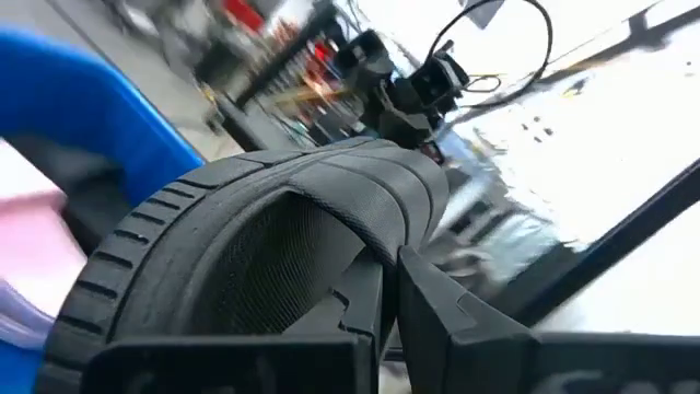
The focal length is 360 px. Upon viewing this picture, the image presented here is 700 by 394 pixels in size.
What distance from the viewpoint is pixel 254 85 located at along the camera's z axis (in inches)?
39.56

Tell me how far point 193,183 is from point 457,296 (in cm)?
8.7

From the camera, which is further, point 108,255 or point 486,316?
point 108,255

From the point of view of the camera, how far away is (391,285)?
9.1cm

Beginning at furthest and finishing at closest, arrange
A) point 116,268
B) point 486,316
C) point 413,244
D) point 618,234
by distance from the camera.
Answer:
point 618,234 > point 413,244 > point 116,268 > point 486,316

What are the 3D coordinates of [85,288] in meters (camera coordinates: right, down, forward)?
(-0.065, 0.021, 0.085)

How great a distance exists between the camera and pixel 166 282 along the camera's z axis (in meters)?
0.089

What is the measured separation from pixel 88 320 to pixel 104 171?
0.492 meters

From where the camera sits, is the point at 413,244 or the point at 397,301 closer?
the point at 397,301

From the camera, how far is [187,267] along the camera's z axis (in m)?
0.093

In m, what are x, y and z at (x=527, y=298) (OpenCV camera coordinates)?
(0.280, 0.157, 0.564)

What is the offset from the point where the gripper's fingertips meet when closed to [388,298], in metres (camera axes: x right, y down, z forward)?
(-0.001, 0.006, -0.018)

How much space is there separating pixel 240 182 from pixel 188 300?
41 millimetres

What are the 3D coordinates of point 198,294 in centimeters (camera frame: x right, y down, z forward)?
(-4.1, 2.5, 9.3)

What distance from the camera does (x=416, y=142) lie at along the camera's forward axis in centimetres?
40.9

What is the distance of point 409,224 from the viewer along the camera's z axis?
126 millimetres

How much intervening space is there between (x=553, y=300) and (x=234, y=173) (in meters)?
0.579

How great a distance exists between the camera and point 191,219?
0.332 ft

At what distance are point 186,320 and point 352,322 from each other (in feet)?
0.165

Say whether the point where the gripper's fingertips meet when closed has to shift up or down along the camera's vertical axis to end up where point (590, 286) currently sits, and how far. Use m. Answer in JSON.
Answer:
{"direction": "down", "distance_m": 0.119}

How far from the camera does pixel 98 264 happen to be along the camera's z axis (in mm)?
89

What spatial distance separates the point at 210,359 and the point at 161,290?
63 millimetres

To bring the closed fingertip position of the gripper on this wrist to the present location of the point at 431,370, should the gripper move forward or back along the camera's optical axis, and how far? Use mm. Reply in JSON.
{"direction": "back", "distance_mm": 43}

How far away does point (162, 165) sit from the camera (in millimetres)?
476

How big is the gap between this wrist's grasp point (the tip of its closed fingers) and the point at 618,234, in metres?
0.586

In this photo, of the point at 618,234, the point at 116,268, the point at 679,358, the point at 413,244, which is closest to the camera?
the point at 679,358

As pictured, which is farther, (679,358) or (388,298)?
(388,298)
